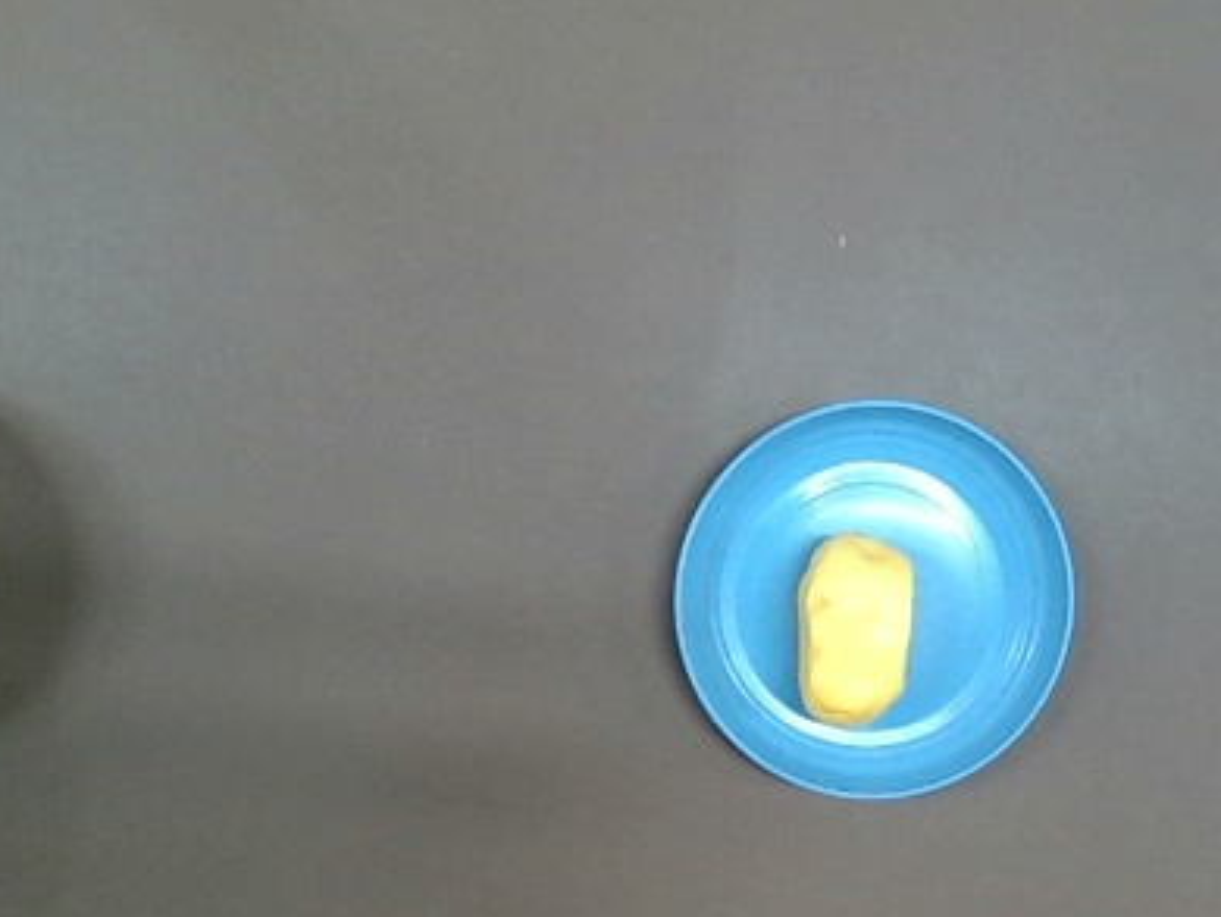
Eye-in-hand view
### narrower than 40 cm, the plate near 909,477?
yes

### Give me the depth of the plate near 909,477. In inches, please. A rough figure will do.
Depth: 24 in.

